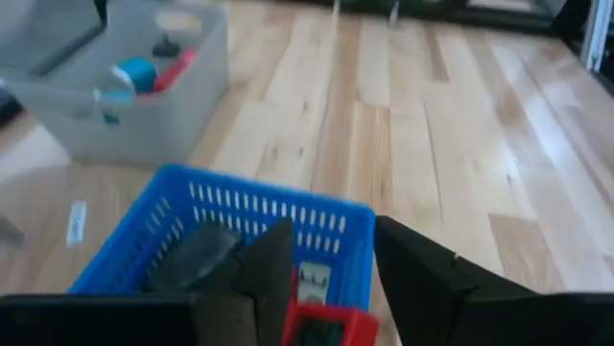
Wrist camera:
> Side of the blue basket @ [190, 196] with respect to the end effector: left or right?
left
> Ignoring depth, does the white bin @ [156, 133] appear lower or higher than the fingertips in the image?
higher
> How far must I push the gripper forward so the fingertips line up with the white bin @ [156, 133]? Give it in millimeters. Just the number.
159
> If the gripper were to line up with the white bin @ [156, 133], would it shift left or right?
left
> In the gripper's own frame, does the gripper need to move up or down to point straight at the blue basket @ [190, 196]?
down
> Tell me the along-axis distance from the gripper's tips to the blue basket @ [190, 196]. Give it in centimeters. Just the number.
11.2
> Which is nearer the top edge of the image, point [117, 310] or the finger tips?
the finger tips
